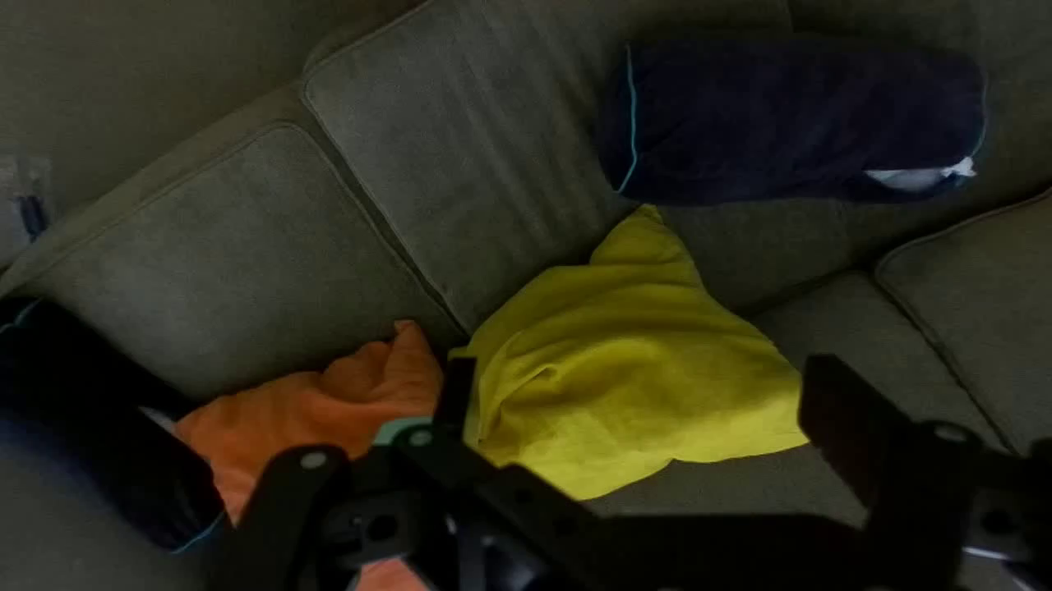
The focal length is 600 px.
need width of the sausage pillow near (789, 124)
My estimate is 17.6 cm.
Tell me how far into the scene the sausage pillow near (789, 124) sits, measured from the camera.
Depth: 62.4 cm.
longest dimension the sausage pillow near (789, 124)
Approximately 40.4 cm.
